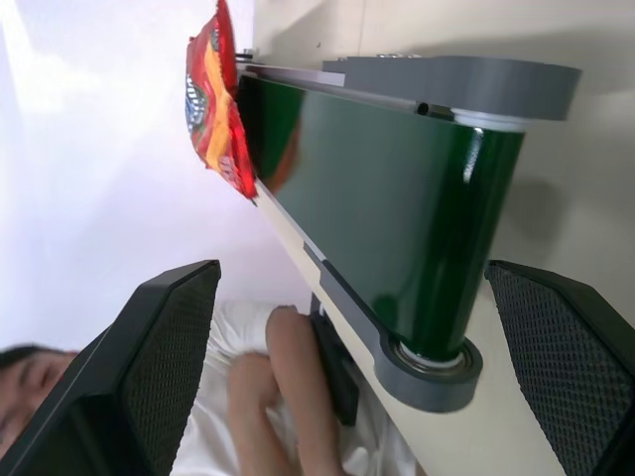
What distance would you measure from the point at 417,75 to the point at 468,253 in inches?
1.96

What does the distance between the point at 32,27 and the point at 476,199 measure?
3.273ft

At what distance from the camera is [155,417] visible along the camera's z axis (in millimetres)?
65

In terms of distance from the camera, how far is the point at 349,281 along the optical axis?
0.16 m

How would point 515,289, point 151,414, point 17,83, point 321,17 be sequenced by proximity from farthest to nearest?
point 17,83 → point 321,17 → point 515,289 → point 151,414

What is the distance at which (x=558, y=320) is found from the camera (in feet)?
0.24

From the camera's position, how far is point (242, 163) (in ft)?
1.23

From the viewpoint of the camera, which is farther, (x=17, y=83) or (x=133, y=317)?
(x=17, y=83)

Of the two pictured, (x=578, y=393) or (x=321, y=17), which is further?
(x=321, y=17)

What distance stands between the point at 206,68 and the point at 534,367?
1.214 feet

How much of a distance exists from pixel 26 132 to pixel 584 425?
1.05 meters

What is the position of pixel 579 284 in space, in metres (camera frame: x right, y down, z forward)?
(0.053, 0.009, 0.078)

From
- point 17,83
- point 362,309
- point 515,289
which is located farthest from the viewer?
point 17,83

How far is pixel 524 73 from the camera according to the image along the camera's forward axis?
8.4cm

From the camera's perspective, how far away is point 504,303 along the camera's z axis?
0.311 ft

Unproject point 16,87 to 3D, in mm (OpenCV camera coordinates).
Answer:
(-627, -317, 804)

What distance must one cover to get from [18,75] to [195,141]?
0.64 m

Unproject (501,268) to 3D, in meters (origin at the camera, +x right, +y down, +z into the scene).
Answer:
(0.045, 0.007, 0.096)

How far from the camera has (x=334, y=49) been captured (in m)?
0.35

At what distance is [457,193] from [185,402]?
0.08 metres

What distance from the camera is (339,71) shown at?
0.16 m

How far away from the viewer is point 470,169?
9.5 centimetres

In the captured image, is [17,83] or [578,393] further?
[17,83]
